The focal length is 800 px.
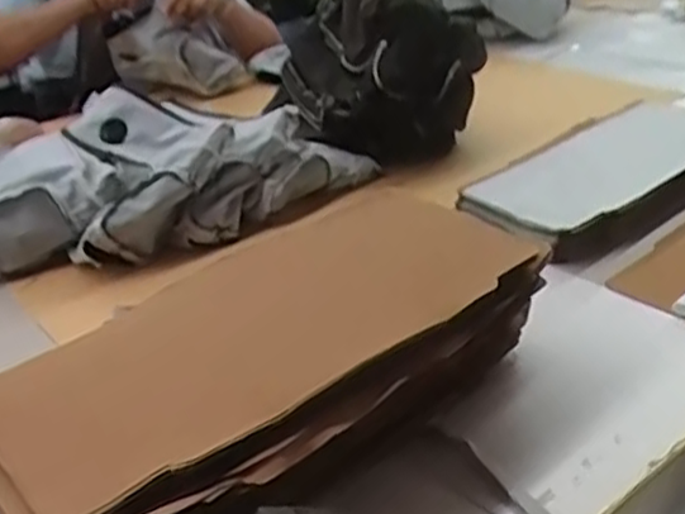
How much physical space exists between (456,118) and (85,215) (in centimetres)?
55.0

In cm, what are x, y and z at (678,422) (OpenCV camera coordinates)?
(27.9, 13.7, 66.2)

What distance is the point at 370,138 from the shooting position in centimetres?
118.9

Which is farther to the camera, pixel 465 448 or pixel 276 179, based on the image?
pixel 276 179

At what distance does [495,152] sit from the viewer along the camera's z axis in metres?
1.212

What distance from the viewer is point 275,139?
1.059 metres

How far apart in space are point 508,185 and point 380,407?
504mm

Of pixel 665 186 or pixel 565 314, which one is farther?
pixel 665 186

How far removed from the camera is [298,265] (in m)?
0.672

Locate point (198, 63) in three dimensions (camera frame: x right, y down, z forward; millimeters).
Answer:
(-306, -410, 1714)

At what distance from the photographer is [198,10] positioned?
1575 millimetres

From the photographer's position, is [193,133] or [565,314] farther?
[193,133]

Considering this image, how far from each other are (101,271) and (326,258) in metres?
0.389

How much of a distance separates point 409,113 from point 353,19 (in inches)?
8.35

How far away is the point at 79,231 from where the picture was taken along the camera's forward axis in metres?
1.010

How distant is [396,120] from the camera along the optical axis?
1174 mm

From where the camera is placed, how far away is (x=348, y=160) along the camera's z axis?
1135mm

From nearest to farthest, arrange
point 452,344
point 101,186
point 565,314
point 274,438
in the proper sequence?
point 274,438
point 452,344
point 565,314
point 101,186

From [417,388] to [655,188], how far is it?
21.52 inches

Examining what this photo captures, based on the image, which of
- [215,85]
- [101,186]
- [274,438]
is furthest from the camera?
[215,85]

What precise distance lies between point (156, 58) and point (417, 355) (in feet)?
3.848

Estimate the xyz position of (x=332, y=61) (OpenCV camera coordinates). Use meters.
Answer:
(-0.016, -0.316, 1.299)

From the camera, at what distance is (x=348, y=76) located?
4.008 feet
